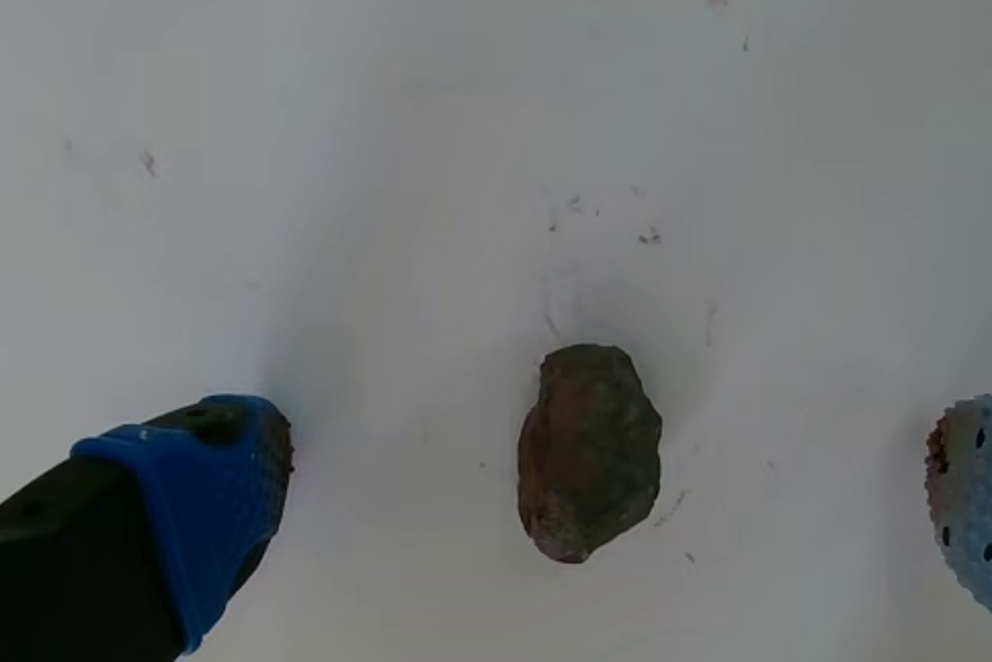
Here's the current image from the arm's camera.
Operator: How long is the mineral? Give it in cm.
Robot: around 2.8 cm
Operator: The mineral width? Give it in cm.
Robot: around 1.9 cm
